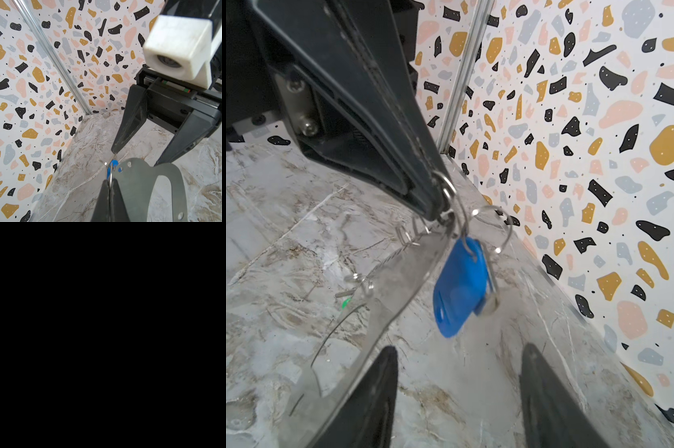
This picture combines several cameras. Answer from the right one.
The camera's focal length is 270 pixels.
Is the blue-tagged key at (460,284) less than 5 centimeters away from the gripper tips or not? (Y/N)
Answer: Y
